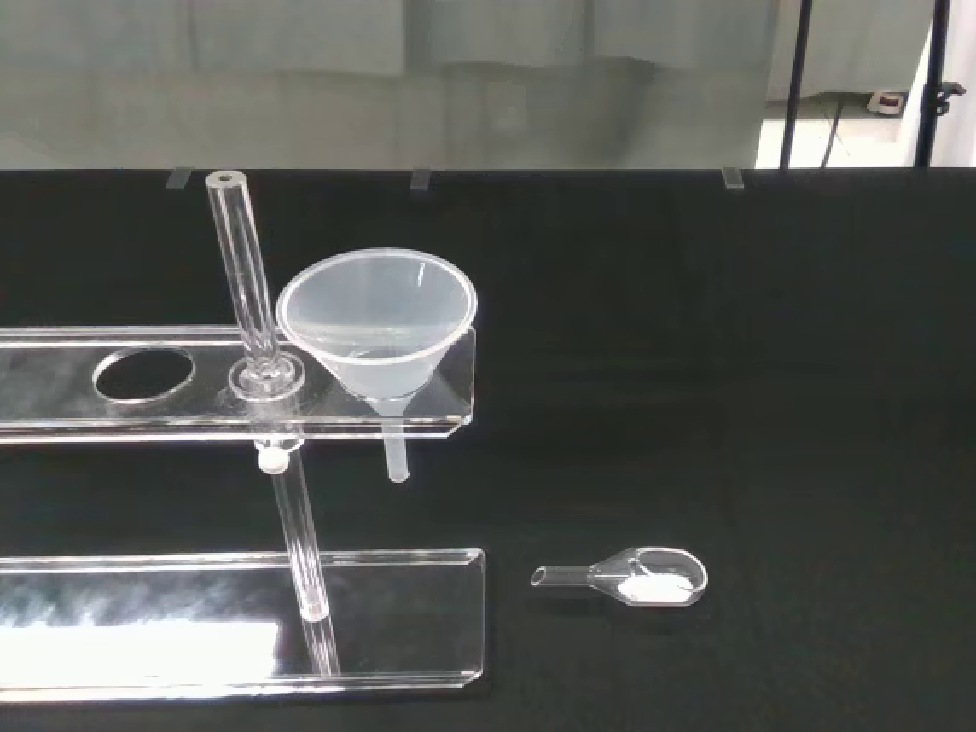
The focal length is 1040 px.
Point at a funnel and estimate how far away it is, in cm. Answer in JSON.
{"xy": [377, 314], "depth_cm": 50.8}
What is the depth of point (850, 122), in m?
1.959
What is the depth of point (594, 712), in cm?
56.9
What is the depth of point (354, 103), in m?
1.251
